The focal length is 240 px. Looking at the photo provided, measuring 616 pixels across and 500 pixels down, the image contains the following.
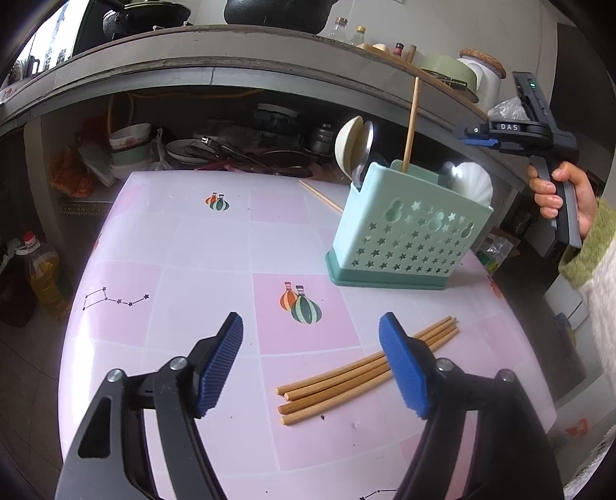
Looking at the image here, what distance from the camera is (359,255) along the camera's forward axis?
0.247 meters

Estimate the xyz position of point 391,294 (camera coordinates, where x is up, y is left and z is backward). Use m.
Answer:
(-0.044, -0.103, -0.278)

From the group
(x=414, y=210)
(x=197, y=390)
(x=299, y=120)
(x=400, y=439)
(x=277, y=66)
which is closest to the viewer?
(x=197, y=390)

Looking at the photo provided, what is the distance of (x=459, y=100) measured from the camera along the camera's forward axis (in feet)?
1.073

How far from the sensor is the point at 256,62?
0.904 feet

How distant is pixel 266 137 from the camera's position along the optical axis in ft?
2.278

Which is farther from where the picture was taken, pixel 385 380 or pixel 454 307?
pixel 454 307

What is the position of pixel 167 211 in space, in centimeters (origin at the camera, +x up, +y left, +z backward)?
(6.9, 20.3, -29.3)

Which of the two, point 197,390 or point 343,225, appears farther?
point 343,225

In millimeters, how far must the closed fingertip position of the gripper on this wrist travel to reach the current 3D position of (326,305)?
114

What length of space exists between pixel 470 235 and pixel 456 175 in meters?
0.078

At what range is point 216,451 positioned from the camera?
11.2cm

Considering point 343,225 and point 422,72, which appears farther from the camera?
point 422,72

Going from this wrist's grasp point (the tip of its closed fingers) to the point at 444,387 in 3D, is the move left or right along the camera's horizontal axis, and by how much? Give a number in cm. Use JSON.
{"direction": "right", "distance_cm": 4.6}

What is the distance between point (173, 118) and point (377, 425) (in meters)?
1.053

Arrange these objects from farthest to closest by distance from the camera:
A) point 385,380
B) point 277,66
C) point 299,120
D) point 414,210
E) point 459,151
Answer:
point 299,120 > point 459,151 > point 277,66 > point 414,210 > point 385,380

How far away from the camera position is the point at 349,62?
0.288 meters

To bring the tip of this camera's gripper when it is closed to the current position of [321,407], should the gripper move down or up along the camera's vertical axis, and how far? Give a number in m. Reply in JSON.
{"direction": "down", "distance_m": 0.078}

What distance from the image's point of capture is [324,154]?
816 millimetres

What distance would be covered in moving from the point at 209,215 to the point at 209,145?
0.658 ft

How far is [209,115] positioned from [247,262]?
29.29 inches

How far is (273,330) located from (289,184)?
0.318 metres

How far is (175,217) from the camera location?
288mm

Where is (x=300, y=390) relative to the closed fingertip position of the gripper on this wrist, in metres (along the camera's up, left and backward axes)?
(-0.066, 0.006, -0.031)

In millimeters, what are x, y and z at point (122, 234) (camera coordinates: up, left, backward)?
(32, 239, -234)

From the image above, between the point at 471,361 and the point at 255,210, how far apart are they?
0.363 metres

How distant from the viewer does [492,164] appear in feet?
1.510
